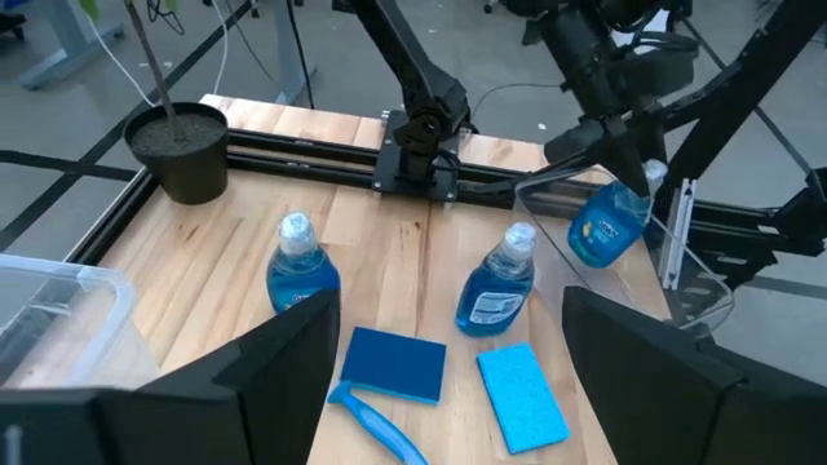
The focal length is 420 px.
If image x increased to the left instead, would the x of the light blue sponge near (x=530, y=415) minus the x of the dark blue rectangular sponge near (x=394, y=363) be negative or positive?
negative
Excluding the object nearer the right edge of the view, which one remains, the soap bottle near (x=607, y=226) or the dark blue rectangular sponge near (x=394, y=363)?
the dark blue rectangular sponge
Sweeping upward from the bottom border of the picture, would the soap bottle near (x=607, y=226) be reached before the light blue sponge near (x=530, y=415)?
no
Gripper's trailing side when heading for the light blue sponge near (x=530, y=415), camera view: right or left?
left
Treating the picture as a map oriented with south at the top, which is further south: the light blue sponge near (x=530, y=415) or the soap bottle near (x=607, y=226)?
the soap bottle
